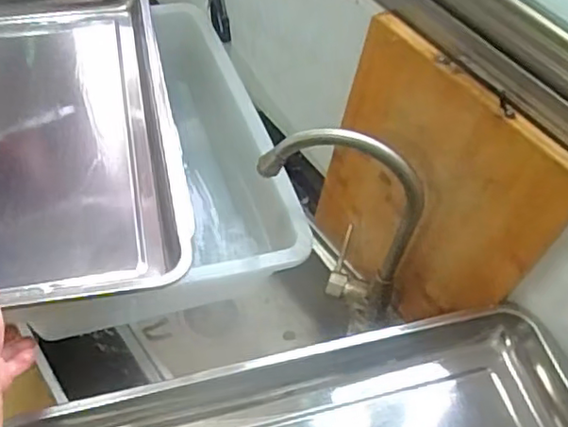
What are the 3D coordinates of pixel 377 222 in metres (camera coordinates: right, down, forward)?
(0.121, 0.012, 0.832)

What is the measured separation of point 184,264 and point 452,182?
0.296m

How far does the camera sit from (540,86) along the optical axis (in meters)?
0.577

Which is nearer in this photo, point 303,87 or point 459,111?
point 459,111

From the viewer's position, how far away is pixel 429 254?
76.2 centimetres

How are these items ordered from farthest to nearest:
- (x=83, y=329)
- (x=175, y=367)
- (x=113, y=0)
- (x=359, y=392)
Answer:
(x=175, y=367) > (x=113, y=0) > (x=83, y=329) > (x=359, y=392)

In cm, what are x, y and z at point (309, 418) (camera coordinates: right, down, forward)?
(2.5, 21.3, 65.5)

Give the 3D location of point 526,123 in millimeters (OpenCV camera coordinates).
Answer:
(217, -81, 585)

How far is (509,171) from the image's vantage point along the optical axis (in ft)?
1.997

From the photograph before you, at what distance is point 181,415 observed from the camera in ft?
2.100

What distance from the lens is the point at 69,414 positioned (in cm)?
60.7

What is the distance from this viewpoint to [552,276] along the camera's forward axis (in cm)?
65.5

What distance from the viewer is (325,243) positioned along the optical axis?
3.022 feet

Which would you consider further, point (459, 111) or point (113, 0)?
point (113, 0)

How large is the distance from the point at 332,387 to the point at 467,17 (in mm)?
394

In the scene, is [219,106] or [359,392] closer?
[359,392]

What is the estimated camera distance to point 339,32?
72.6 centimetres

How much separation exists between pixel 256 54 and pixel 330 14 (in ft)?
0.624

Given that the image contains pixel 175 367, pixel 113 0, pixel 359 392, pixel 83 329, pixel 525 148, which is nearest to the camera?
pixel 525 148

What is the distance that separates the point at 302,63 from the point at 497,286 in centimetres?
36.0

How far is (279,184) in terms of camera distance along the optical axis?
797 millimetres

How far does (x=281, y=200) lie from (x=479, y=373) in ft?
0.991

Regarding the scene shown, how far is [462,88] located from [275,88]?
34.6 centimetres
